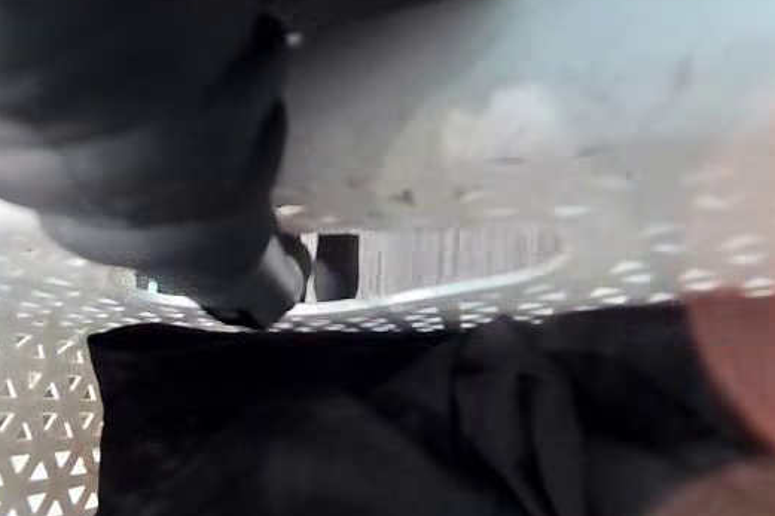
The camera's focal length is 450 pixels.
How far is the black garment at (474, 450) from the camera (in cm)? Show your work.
Physical span ≈ 22.8 cm
Edges: (102, 464), (753, 441)
Span in the image = √((753 − 102)² + (464 − 441)²) = 651 px
Depth = focal length × physical span / span in the image = 450 × 22.8 / 651 = 15.8 cm
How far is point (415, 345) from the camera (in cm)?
18.5
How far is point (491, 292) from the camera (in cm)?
14.7
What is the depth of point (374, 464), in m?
0.151
